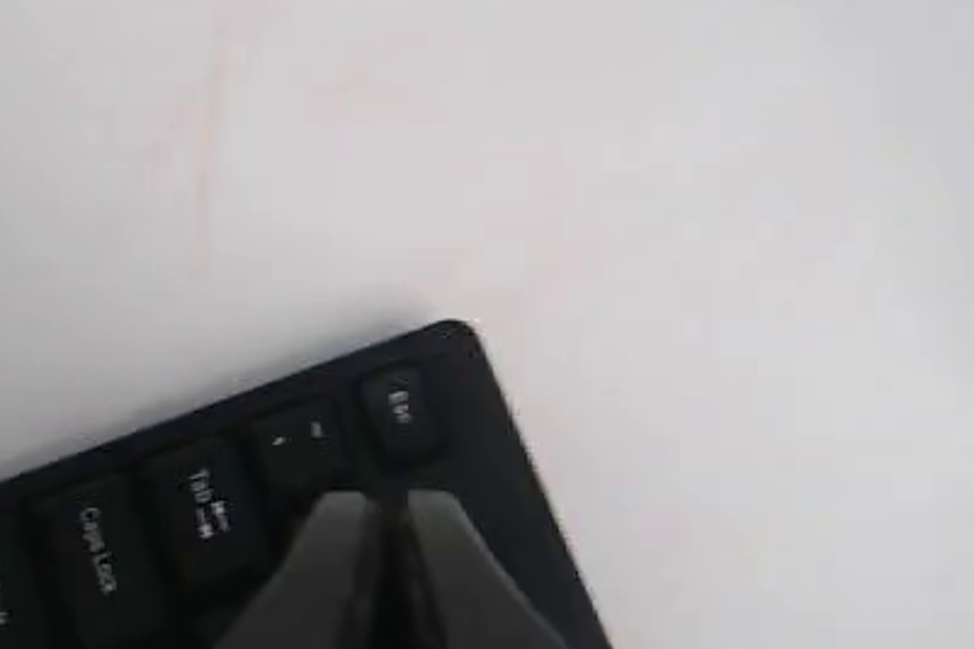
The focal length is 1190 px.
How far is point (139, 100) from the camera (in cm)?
26.2
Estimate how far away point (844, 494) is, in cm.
23.7
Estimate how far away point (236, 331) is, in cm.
24.3
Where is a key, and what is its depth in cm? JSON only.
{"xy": [103, 562], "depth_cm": 20.4}
